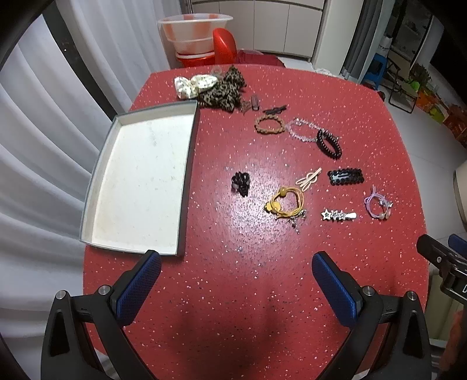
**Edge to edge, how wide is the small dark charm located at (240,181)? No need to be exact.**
27 millimetres

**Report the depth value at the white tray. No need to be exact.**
288 millimetres

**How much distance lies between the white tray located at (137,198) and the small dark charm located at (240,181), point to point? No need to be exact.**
186 millimetres

